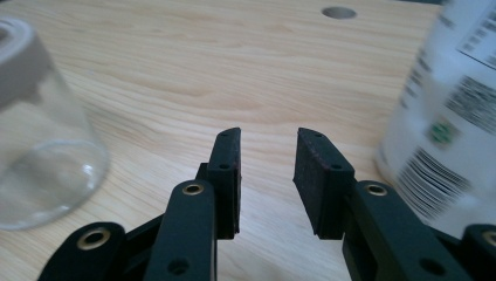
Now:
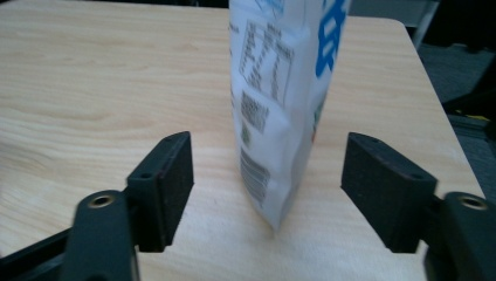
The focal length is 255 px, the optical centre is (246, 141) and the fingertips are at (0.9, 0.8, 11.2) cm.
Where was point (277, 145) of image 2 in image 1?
out of view
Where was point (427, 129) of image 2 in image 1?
out of view
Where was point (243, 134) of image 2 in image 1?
[435, 131]
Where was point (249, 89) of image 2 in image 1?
[485, 74]
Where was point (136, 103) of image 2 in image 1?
[236, 82]
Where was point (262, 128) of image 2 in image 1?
[495, 126]
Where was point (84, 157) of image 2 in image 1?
[190, 135]
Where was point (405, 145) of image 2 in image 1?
out of view
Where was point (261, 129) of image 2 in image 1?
[493, 127]
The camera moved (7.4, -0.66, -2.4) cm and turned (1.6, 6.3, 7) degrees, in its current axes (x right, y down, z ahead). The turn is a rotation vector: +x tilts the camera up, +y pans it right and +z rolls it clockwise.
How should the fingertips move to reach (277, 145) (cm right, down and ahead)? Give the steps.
Match in image 1: out of view, so can't triangulate
Estimated depth: about 12.3 cm
Right of the camera = (x - centre x) * depth / focal length = (277 - 246) * 12.3 / 255 = 1.5 cm
Down from the camera = (y - centre y) * depth / focal length = (145 - 141) * 12.3 / 255 = 0.2 cm
From the fingertips = (right, down, depth) - fingertips = (1.5, 0.2, 12.3) - (0.9, 0.8, 11.2) = (0.6, -0.6, 1.1) cm
Between the fingers? maybe
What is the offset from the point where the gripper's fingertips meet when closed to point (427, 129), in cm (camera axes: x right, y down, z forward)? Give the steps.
Match in image 1: out of view, so can't triangulate
Estimated depth: about 22.8 cm
Right of the camera = (x - centre x) * depth / focal length = (427 - 246) * 22.8 / 255 = 16.2 cm
Down from the camera = (y - centre y) * depth / focal length = (129 - 141) * 22.8 / 255 = -1.1 cm
From the fingertips = (right, down, depth) - fingertips = (16.2, -1.1, 22.8) - (0.9, 0.8, 11.2) = (15.3, -1.9, 11.6) cm
Between the fingers? no
